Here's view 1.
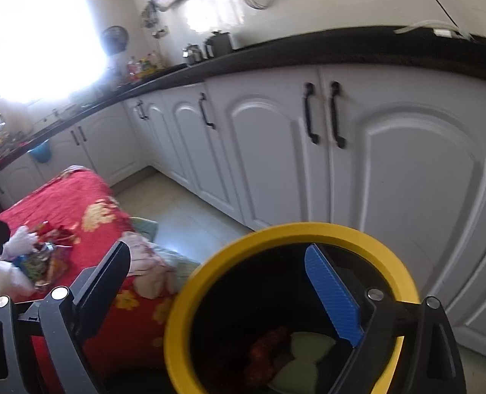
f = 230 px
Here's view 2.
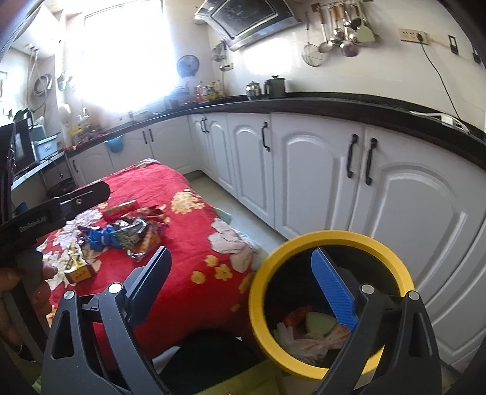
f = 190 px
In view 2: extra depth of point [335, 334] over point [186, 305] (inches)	3.1
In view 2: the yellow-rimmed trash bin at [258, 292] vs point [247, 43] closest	yellow-rimmed trash bin at [258, 292]
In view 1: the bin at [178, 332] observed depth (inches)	8.5
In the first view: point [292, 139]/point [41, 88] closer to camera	point [292, 139]
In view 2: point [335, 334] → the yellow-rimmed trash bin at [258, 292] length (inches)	9.1
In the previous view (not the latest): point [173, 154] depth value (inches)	47.6
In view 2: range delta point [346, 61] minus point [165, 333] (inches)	20.5
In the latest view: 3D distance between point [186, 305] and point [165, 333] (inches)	2.2
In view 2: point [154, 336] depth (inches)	6.9
